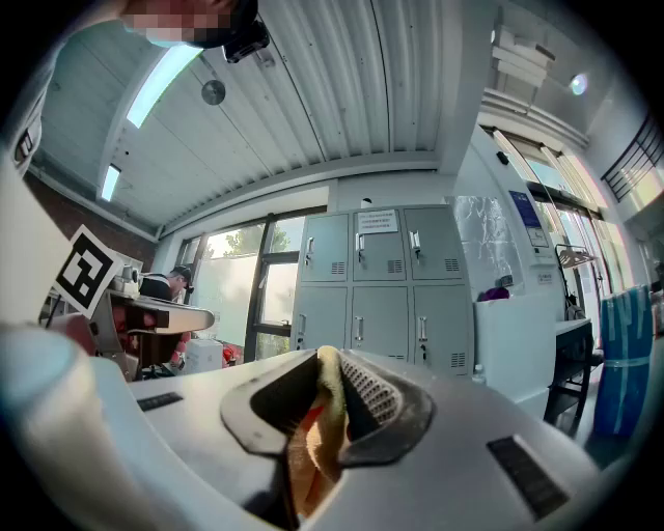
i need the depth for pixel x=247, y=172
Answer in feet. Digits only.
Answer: 5.5
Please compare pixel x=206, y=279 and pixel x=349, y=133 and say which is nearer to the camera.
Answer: pixel x=349, y=133
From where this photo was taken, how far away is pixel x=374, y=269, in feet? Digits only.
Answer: 2.5
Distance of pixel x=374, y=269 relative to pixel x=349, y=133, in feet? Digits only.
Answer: 4.8
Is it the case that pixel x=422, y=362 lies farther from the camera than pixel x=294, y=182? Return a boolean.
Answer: false
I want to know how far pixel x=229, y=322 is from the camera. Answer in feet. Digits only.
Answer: 5.8
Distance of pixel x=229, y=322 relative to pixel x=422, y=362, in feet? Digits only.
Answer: 6.9
